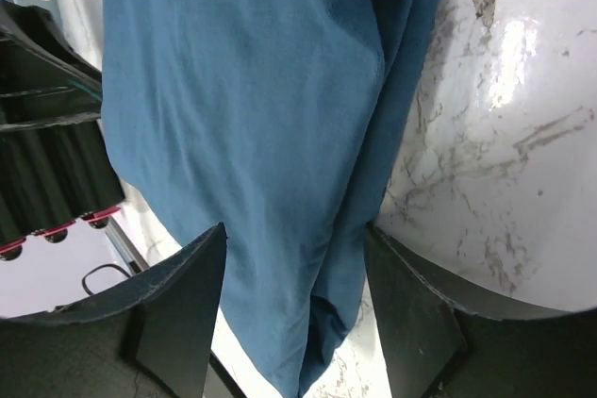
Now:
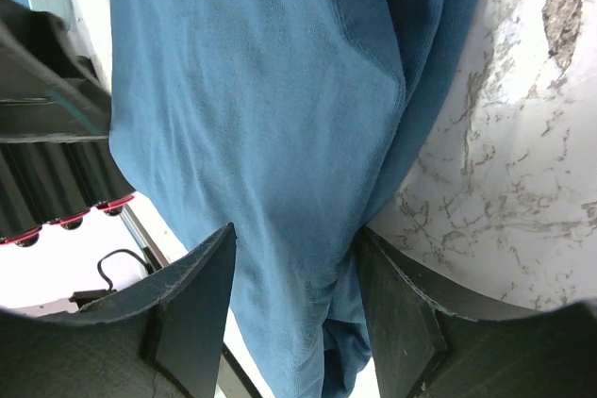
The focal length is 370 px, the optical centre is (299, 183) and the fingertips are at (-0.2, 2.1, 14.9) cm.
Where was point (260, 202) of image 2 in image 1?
[247, 179]
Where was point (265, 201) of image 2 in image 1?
[252, 178]
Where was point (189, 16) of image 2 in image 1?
[180, 1]
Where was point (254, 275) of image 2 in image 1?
[237, 252]
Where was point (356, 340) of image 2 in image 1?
[334, 319]
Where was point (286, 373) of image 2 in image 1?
[275, 336]
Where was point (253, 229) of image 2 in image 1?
[238, 207]
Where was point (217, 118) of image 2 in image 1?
[206, 99]
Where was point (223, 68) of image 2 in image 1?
[212, 51]
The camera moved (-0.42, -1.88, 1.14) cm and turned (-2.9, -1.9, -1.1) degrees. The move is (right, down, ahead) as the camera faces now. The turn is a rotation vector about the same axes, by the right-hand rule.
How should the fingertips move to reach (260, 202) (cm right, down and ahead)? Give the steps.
In image 1: (247, 179)
Lens distortion: small
Corrected for the turn = (247, 179) rotated by (2.9, 1.9, 1.1) degrees = (260, 159)
Disparity in y = 159 − 202 = -43 px
Pixels from centre = 159 − 183 = -24 px
Depth = (focal length × move down − pixels from centre × move ahead) / disparity = (370 × (-1.88) − (-24) × 1.14) / (-43) = (-695.6 − (-27.36)) / (-43) = -668.24 / (-43) = 15.5 cm
Right of the camera = (x − centre x) × depth / focal length = (260 − 299) × 15.5 / 370 = -1.6 cm
Down from the camera = (y − centre y) × depth / focal length = (202 − 183) × 15.5 / 370 = 0.8 cm
From the fingertips = (right, down, depth) − fingertips = (-1.6, 0.8, 15.5) − (-0.2, 2.1, 14.9) = (-1.4, -1.3, 0.6) cm
Would the fingertips close on that exact spot? maybe
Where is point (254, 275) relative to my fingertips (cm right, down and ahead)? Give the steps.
In image 1: (237, 252)
Lens distortion: small
Corrected for the turn = (237, 252) rotated by (2.9, 1.9, 1.1) degrees = (249, 231)
Disparity in y = 231 − 275 = -44 px
Pixels from centre = 231 − 183 = 48 px
Depth = (focal length × move down − pixels from centre × move ahead) / disparity = (370 × (-1.88) − 48 × 1.14) / (-44) = (-695.6 − 54.72) / (-44) = -750.32 / (-44) = 17.1 cm
Right of the camera = (x − centre x) × depth / focal length = (254 − 299) × 17.1 / 370 = -2.1 cm
Down from the camera = (y − centre y) × depth / focal length = (275 − 183) × 17.1 / 370 = 4.3 cm
From the fingertips = (right, down, depth) − fingertips = (-2.1, 4.3, 17.1) − (-0.2, 2.1, 14.9) = (-1.9, 2.2, 2.2) cm
Would the fingertips close on that exact spot? no
